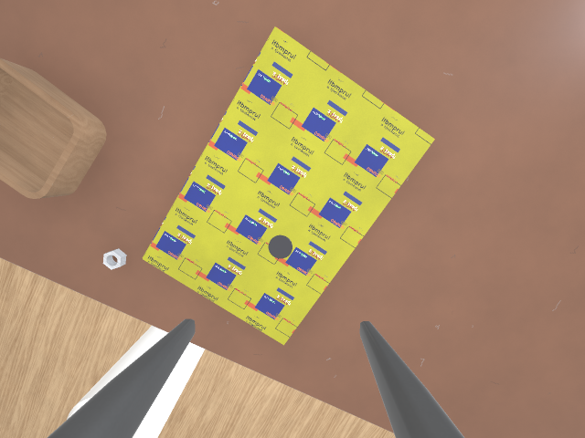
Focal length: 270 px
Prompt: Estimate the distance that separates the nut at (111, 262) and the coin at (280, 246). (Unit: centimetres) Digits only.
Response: 16

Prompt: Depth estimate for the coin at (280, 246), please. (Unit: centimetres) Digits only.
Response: 24

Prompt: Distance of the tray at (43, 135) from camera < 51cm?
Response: Yes.

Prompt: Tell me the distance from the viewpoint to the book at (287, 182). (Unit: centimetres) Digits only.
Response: 23

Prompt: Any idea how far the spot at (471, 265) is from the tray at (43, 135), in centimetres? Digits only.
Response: 40

